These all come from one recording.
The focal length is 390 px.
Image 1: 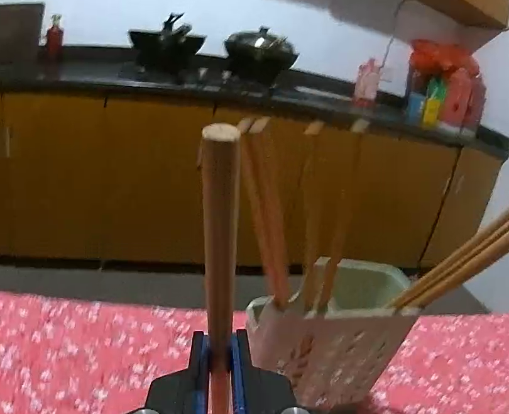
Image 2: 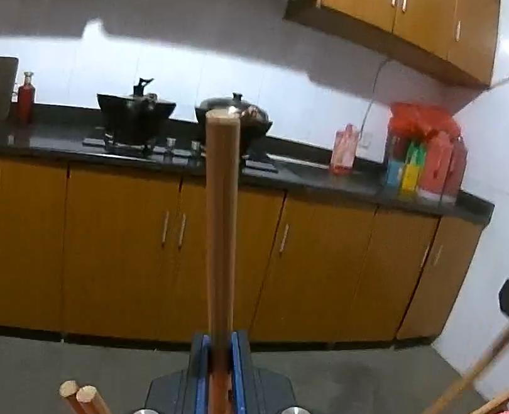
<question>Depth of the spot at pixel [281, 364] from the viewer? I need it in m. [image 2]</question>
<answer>1.55m.</answer>
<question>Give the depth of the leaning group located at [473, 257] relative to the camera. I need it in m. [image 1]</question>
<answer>0.25m.</answer>
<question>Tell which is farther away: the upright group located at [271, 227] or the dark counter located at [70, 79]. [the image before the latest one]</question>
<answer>The dark counter.</answer>
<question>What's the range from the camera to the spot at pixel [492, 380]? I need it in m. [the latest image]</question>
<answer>1.54m.</answer>
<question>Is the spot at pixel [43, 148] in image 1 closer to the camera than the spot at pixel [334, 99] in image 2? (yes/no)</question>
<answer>Yes.</answer>
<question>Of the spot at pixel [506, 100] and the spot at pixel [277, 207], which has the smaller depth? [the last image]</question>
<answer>The spot at pixel [277, 207].</answer>
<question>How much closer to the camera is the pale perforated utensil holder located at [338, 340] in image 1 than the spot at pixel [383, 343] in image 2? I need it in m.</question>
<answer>1.63m.</answer>
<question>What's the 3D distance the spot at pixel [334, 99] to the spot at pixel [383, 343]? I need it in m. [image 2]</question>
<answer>1.31m.</answer>
